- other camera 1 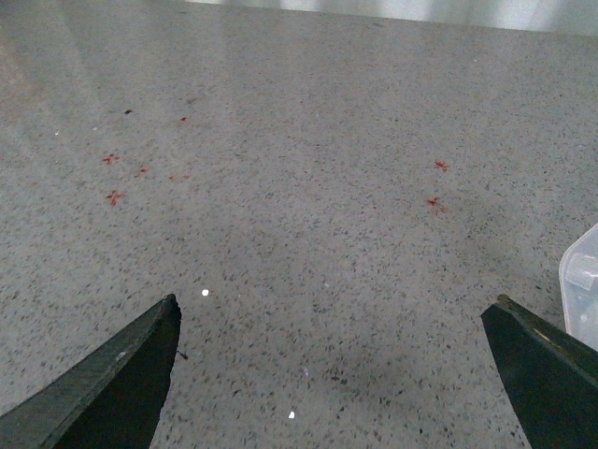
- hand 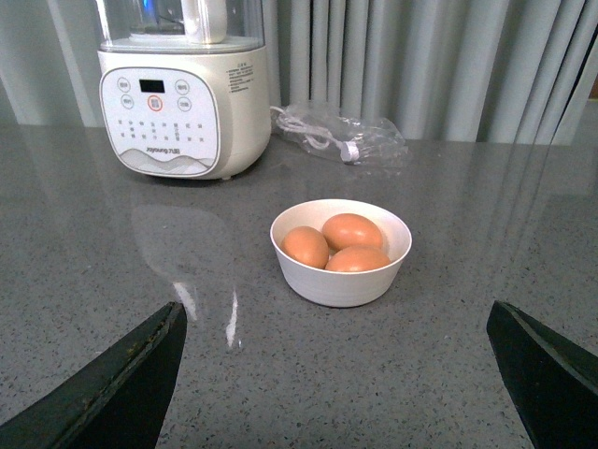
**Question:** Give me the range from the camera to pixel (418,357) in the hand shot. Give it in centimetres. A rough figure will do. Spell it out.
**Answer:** twenty-six centimetres

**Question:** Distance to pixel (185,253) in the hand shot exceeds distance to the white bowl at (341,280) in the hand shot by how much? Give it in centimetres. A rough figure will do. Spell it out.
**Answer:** ten centimetres

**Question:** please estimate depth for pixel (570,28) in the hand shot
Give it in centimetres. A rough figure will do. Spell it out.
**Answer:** fifty-eight centimetres

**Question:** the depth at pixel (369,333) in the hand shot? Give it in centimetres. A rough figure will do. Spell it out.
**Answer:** twenty-eight centimetres

